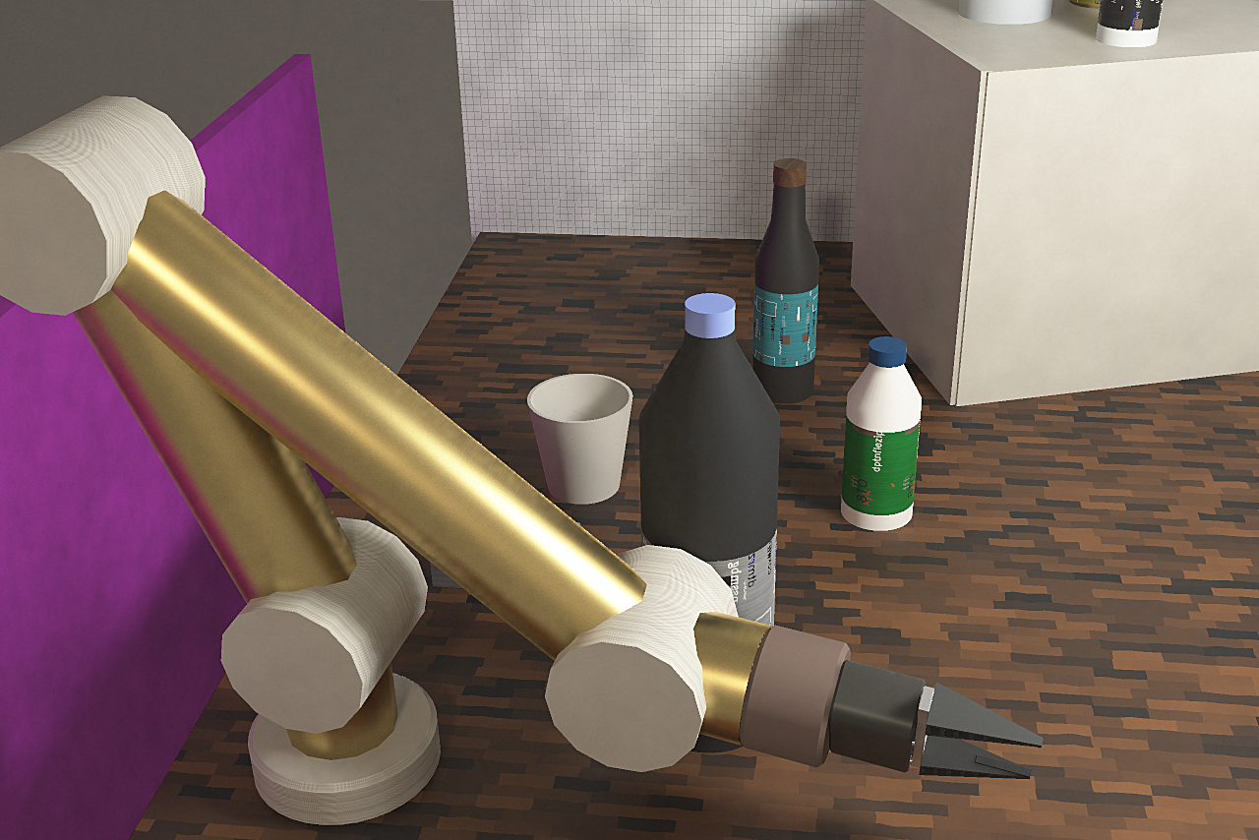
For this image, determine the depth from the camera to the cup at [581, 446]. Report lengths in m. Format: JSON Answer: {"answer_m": 1.24}
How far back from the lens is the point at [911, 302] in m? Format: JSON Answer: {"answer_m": 1.49}
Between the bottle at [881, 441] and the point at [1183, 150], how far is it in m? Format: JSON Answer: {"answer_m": 0.42}
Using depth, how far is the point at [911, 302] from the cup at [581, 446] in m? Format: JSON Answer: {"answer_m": 0.43}
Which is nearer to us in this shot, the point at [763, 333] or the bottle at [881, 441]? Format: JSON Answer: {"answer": "bottle at [881, 441]"}
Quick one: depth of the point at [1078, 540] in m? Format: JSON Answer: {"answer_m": 1.21}
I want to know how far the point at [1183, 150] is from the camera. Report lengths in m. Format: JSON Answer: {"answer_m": 1.33}
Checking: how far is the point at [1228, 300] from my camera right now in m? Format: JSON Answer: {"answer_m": 1.42}
